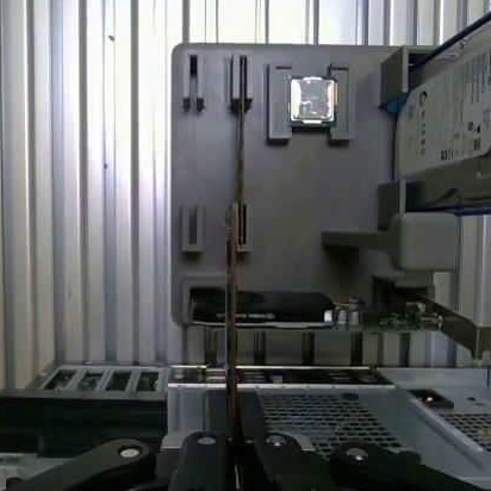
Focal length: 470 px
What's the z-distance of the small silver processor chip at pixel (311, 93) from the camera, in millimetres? 346 millimetres.
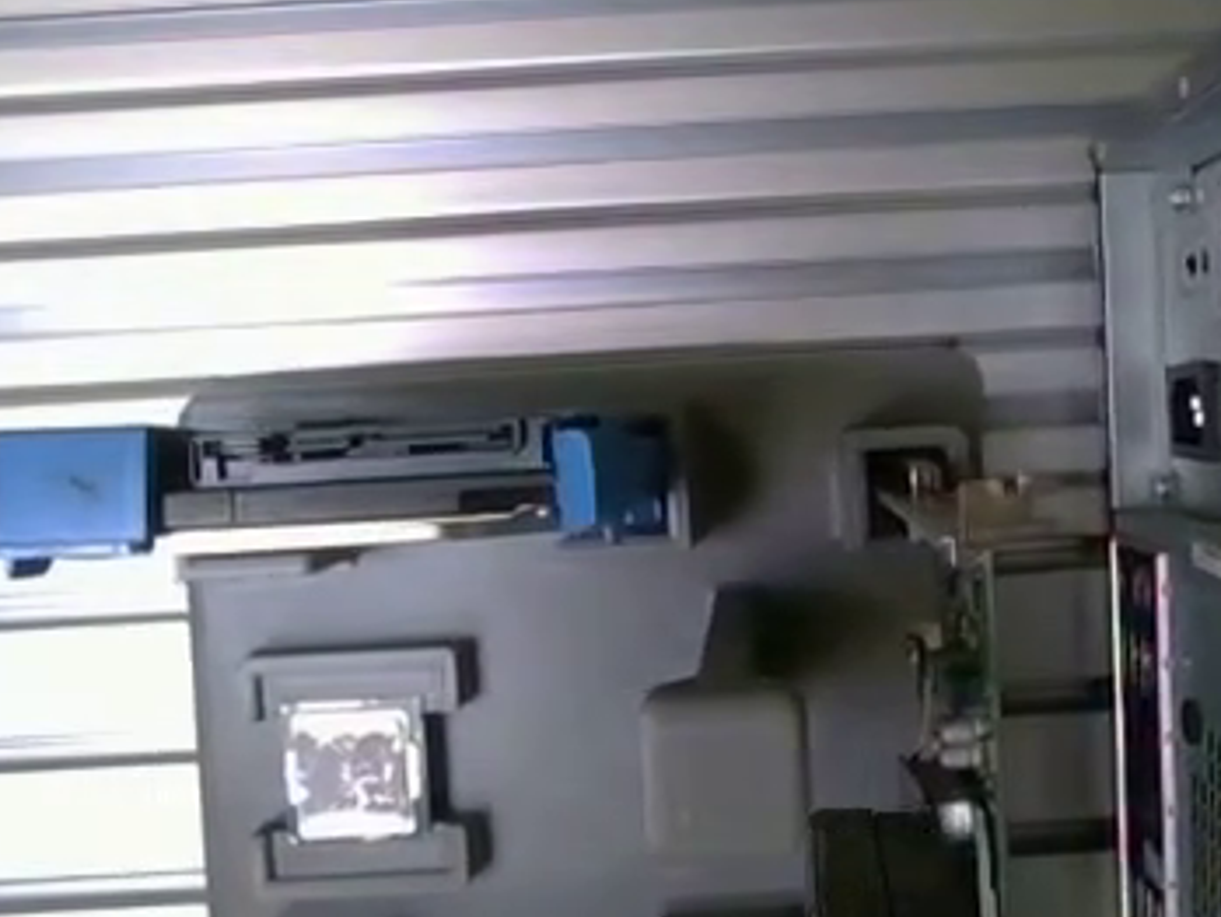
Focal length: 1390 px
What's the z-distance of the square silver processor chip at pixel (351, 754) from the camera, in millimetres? 362 millimetres.
